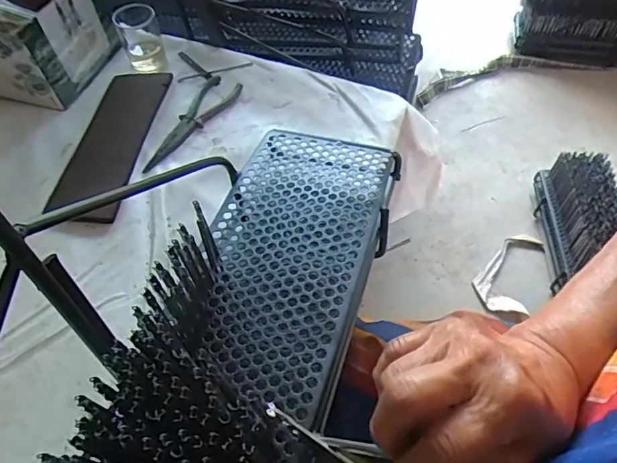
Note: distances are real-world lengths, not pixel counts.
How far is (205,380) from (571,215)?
1024 millimetres

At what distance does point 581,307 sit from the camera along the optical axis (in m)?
0.305

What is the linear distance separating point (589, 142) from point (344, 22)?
1.054m

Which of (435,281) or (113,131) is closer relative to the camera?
(113,131)

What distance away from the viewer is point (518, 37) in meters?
1.633

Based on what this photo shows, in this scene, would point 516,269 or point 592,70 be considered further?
point 592,70

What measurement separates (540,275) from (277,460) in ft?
3.190

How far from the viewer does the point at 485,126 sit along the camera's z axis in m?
1.468

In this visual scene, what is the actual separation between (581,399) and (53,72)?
70.5 centimetres

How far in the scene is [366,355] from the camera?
47.2 cm

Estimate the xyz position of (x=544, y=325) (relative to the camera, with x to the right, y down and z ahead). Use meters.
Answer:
(0.145, 0.057, 0.306)

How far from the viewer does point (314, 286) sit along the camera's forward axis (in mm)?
411

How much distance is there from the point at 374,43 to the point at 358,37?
0.029m

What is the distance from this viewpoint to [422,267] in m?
1.157

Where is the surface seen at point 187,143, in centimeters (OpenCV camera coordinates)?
(-15.5, -11.2, 64.0)

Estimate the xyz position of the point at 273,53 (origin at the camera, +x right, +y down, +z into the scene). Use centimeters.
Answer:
(-6.2, -31.5, 88.2)

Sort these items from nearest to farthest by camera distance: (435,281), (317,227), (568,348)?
(568,348) → (317,227) → (435,281)

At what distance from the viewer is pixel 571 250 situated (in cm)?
107.8

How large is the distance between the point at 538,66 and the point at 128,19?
134.7cm

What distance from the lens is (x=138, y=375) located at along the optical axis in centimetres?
30.0

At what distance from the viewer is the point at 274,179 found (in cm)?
49.3

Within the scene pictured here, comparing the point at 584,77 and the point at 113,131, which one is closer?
the point at 113,131

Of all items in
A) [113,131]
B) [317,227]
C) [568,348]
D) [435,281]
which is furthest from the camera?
[435,281]
